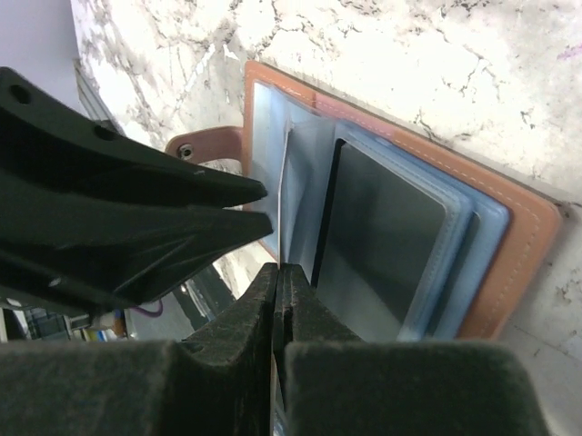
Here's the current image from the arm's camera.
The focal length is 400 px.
> Please report the distance between the lens and the spot at <353, 323>. Reply in plain English.
About 17.2 centimetres from the camera.
> Please report the distance between the lens and the spot at <154, 291>. Reply in plain English.
About 19.6 centimetres from the camera.
> Please report the distance between the lens and the spot at <527, 307>. Reply in plain English.
About 11.4 centimetres from the camera.
